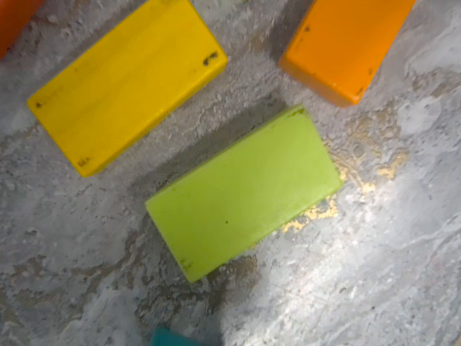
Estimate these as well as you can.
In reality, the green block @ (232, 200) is 2.9cm wide.
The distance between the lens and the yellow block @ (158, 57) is 10.6cm.
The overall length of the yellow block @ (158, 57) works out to 5.8cm.
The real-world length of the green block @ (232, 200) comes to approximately 5.9cm.
